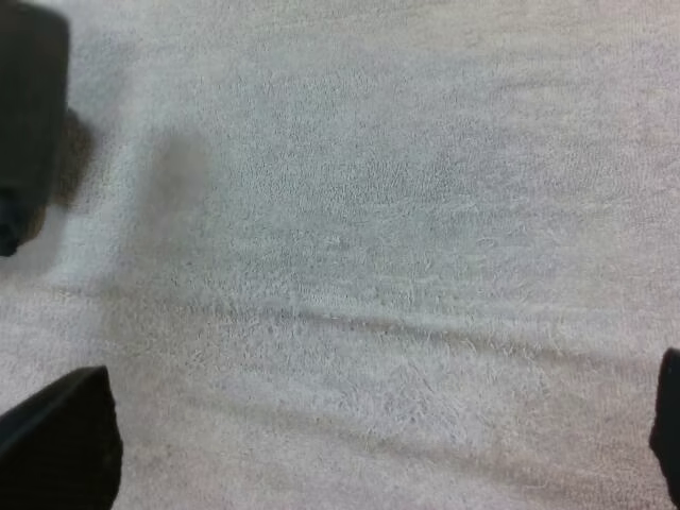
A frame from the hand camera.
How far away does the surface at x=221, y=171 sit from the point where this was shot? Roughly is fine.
about 52 cm
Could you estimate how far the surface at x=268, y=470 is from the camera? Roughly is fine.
about 41 cm
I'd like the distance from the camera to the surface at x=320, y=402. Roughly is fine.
about 42 cm
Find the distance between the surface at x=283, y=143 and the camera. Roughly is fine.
about 50 cm
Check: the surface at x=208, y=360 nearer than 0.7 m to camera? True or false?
true
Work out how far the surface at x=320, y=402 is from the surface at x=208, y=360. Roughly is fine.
about 9 cm
